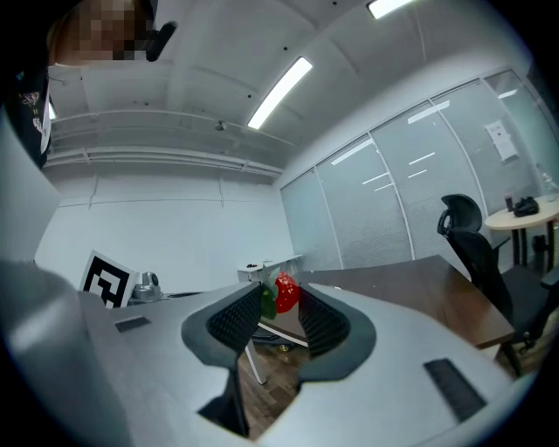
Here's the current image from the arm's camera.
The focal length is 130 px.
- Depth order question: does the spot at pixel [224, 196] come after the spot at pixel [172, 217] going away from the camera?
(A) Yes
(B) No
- A
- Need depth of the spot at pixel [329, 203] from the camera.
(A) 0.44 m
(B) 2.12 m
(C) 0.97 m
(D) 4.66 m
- B
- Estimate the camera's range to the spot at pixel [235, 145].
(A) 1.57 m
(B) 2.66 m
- B
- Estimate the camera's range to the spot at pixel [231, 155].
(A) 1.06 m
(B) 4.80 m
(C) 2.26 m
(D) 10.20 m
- C
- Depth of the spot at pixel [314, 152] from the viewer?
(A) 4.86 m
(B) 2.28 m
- B
